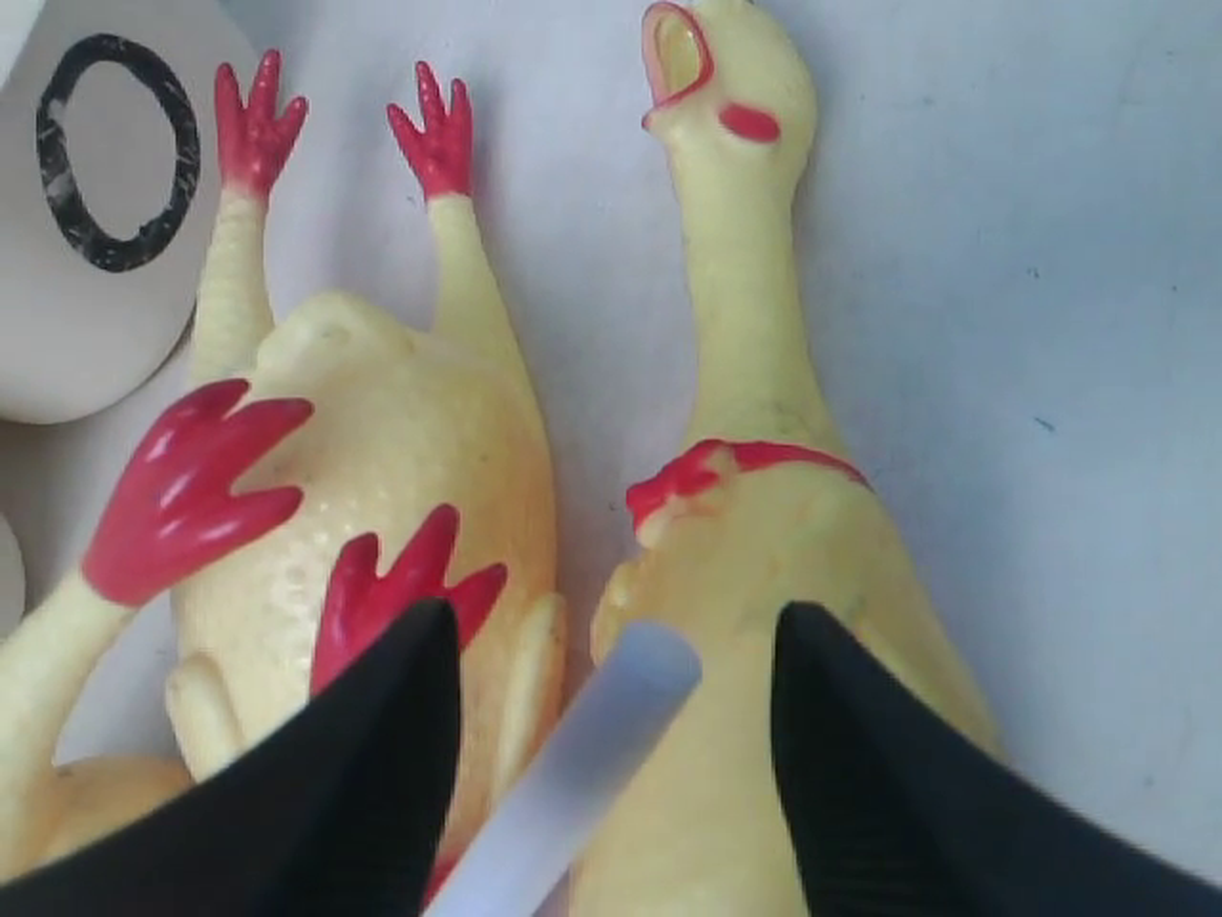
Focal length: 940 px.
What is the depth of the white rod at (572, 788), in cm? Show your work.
True size: about 1.1 cm
Endpoints: (534, 761), (605, 813)
Size in the image = sqrt((605 - 534)^2 + (813 - 761)^2) = 88 px
Distance = focal length * true size / size in the image = 940 * 1.1 / 88 = 11.8 cm
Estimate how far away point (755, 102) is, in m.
0.24
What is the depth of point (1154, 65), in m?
0.25
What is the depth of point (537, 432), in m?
0.23
